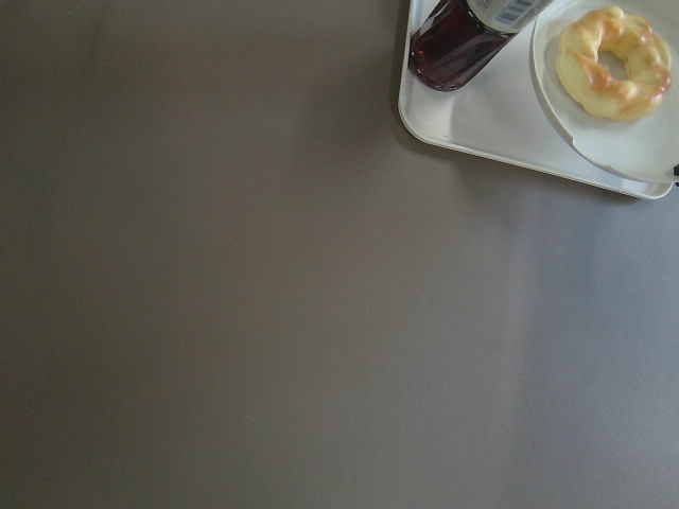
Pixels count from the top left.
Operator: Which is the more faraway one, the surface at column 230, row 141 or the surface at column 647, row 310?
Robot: the surface at column 647, row 310
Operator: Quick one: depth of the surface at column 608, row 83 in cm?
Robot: roughly 41 cm
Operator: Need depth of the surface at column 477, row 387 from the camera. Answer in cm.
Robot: roughly 42 cm
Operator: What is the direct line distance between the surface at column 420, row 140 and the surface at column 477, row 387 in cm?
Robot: roughly 22 cm
